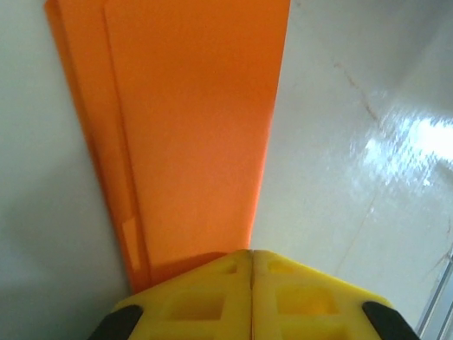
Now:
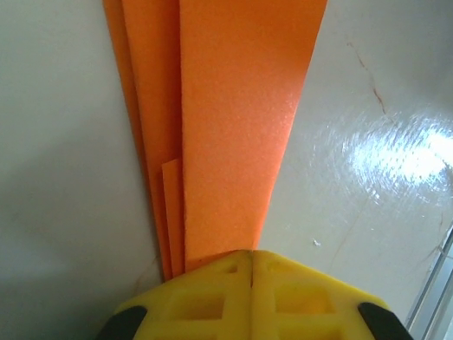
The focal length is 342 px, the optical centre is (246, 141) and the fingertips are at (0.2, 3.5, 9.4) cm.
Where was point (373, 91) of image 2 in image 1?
[366, 108]
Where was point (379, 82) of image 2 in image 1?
[371, 98]
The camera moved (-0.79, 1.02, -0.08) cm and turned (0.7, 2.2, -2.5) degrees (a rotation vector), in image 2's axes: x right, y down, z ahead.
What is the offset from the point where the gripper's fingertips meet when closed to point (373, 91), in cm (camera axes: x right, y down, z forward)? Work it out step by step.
In image 1: (366, 108)
Lens distortion: small
Corrected for the turn = (366, 108) rotated by (-0.7, -2.2, 2.5) degrees = (353, 118)
Parallax in y = 118 - 91 = 27 px
Pixels from centre = 118 - 141 = -23 px
Depth = (focal length * move down - pixels from centre * move ahead) / parallax = (342 * 1.02 - (-23) * (-0.08)) / 27 = (348.84 - 1.84) / 27 = 347 / 27 = 12.9 cm
Right of the camera = (x - centre x) * depth / focal length = (373 - 246) * 12.9 / 342 = 4.8 cm
Down from the camera = (y - centre y) * depth / focal length = (91 - 141) * 12.9 / 342 = -1.9 cm
Offset = (right, down, depth) - fingertips = (4.8, -1.9, 12.9) - (0.2, 3.5, 9.4) = (4.6, -5.4, 3.5) cm
Would closing now pinch that exact spot? no
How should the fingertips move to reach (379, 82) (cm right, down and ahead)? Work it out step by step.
In image 1: (371, 98)
Lens distortion: small
Corrected for the turn = (371, 98) rotated by (-0.7, -2.2, 2.5) degrees = (358, 108)
Parallax in y = 108 - 82 = 26 px
Pixels from centre = 108 - 141 = -33 px
Depth = (focal length * move down - pixels from centre * move ahead) / parallax = (342 * 1.02 - (-33) * (-0.08)) / 26 = (348.84 - 2.64) / 26 = 346.2 / 26 = 13.3 cm
Right of the camera = (x - centre x) * depth / focal length = (379 - 246) * 13.3 / 342 = 5.2 cm
Down from the camera = (y - centre y) * depth / focal length = (82 - 141) * 13.3 / 342 = -2.3 cm
Offset = (right, down, depth) - fingertips = (5.2, -2.3, 13.3) - (0.2, 3.5, 9.4) = (5.0, -5.8, 3.9) cm
Would closing now pinch that exact spot? no
